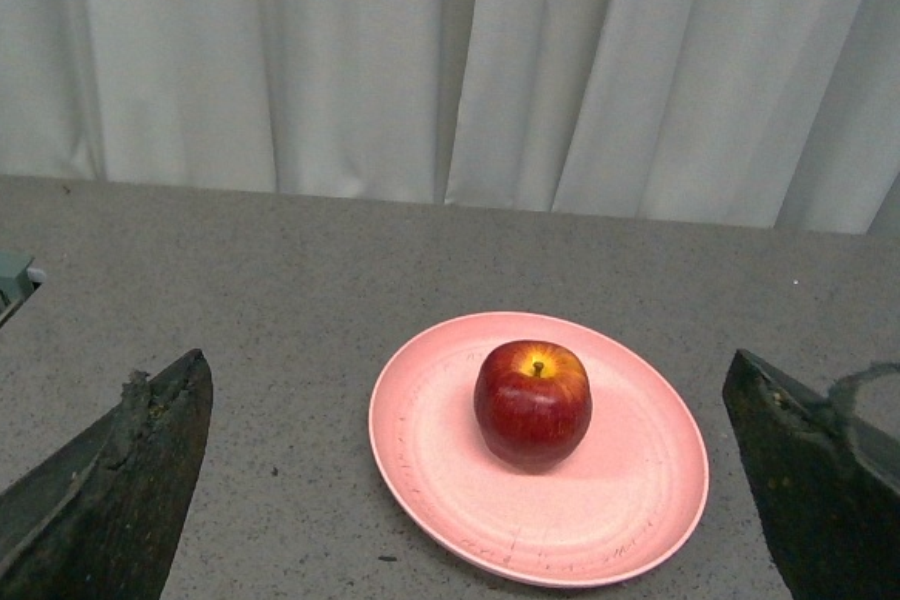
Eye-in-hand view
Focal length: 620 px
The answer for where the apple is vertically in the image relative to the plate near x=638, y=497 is up.
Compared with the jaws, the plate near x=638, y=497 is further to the right in the image.
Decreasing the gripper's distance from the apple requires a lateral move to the right.
